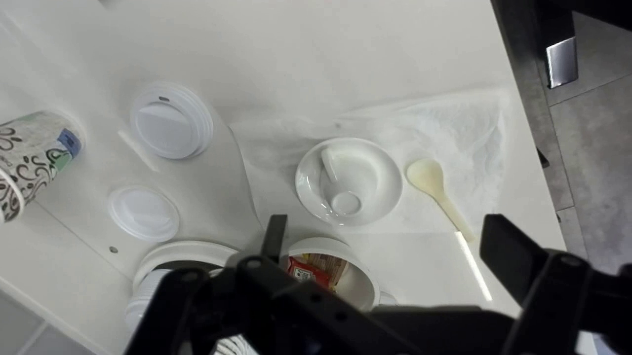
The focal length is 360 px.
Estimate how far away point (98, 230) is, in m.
0.517
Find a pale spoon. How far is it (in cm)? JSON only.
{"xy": [431, 179], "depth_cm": 39.4}
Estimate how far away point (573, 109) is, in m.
1.130
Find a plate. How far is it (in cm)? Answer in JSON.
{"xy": [389, 183], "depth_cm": 39.7}
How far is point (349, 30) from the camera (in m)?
0.326
